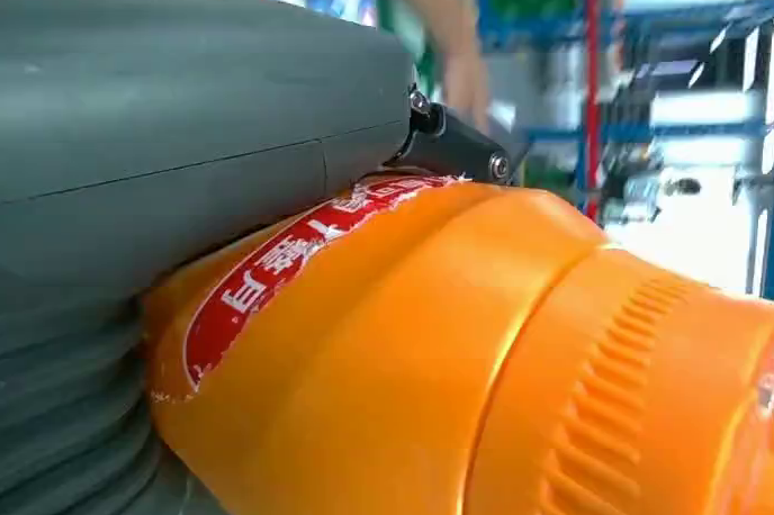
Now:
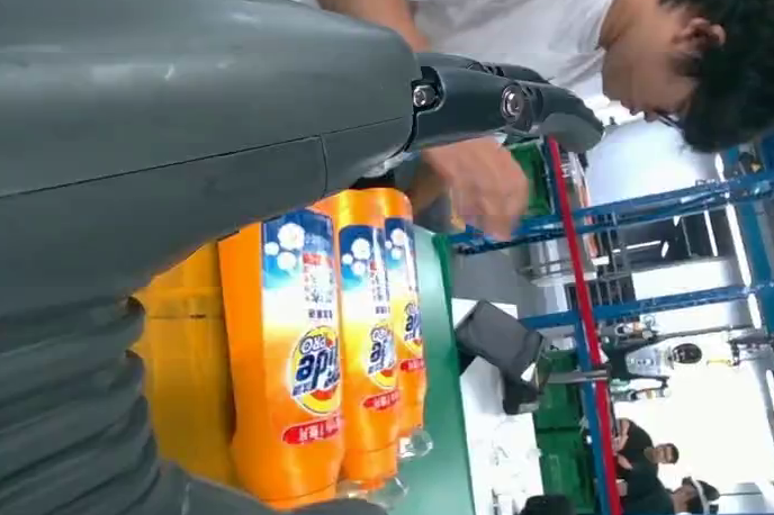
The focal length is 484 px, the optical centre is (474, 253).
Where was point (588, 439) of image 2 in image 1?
hidden
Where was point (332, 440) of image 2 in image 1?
hidden
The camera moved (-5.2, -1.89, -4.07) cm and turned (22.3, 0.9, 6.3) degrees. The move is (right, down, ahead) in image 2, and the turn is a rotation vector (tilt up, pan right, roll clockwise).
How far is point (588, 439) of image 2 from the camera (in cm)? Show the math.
Same point in image 1: hidden, so can't triangulate
Depth by eye ~ 256.8 cm
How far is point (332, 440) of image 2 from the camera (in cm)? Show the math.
Same point in image 1: hidden, so can't triangulate
Depth by eye ~ 37.6 cm
